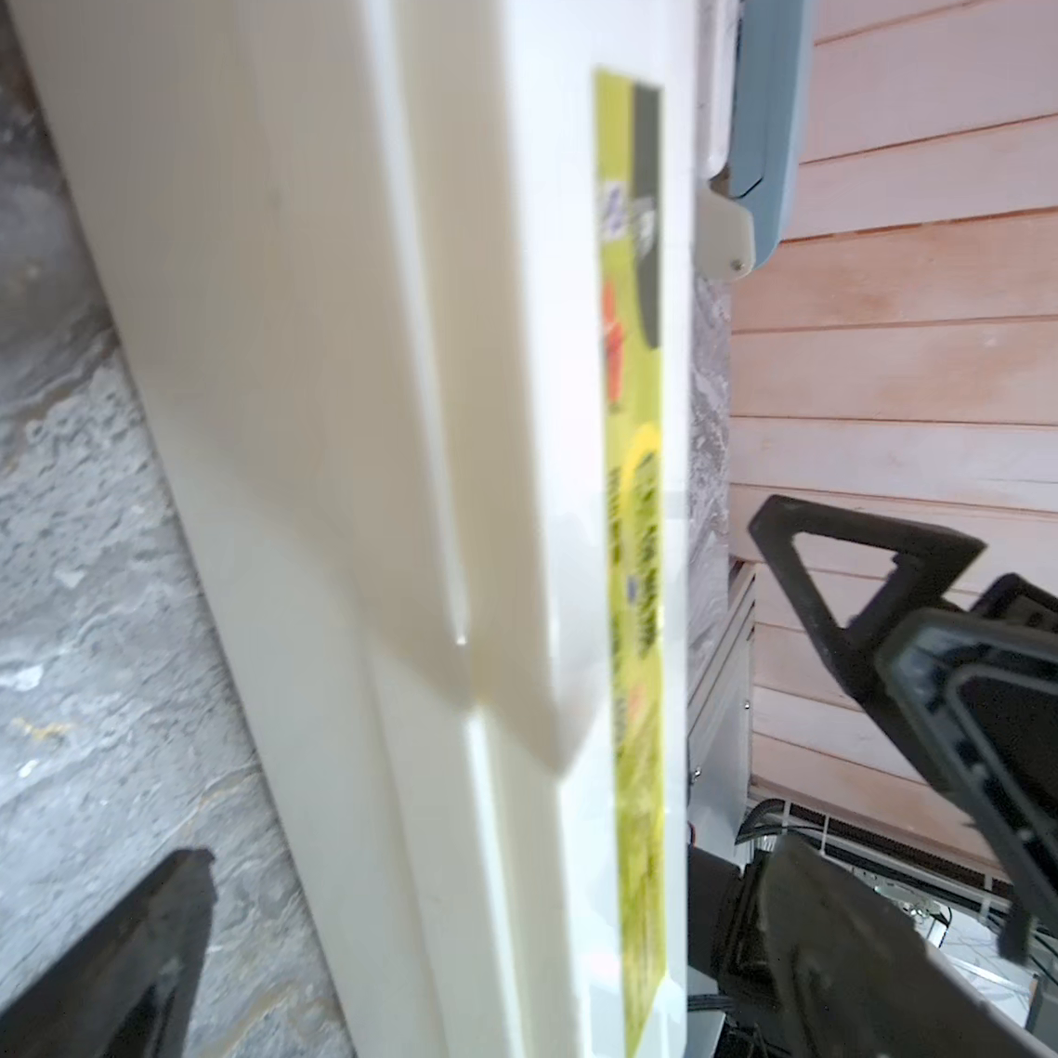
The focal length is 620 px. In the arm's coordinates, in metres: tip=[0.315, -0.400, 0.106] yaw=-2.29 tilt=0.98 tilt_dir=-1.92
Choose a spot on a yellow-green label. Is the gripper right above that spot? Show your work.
Yellow-green label: at (628, 103)
Going straight down, the gripper lands at: (177, 708)
Gap right in the picture: about 0.015 m
Gap up in the picture: about 0.102 m
Picture right, in the arm's axes = (cos(yaw), sin(yaw)) = (cos(-2.29), sin(-2.29)) = (-0.659, -0.752)
Picture up, in the arm's axes = (-sin(yaw), cos(yaw)) = (0.752, -0.659)
Move = gap right * picture right + gap up * picture up = 0.015 * (-0.659, -0.752) + 0.102 * (0.752, -0.659) = (0.067, -0.078) m
Target = tip + move = (0.315, -0.400) + (0.067, -0.078) = (0.382, -0.478) m
Length of the move = sqrt(0.067^2 + (-0.078)^2) = 0.103 m
Lined up (within 0.02 m)? 0.103 >= 0.02, so no
